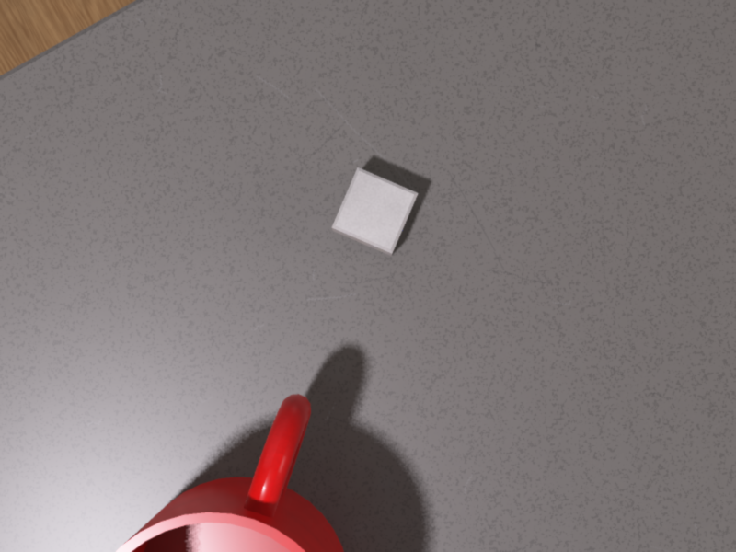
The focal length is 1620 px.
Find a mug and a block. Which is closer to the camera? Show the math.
Mug: at (253, 512), depth: about 49.7 cm
Block: at (374, 212), depth: about 57.3 cm
Comparison: 49.7 < 57.3
Answer: mug
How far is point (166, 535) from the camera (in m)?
0.589
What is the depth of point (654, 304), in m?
0.596
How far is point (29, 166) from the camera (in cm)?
59.7
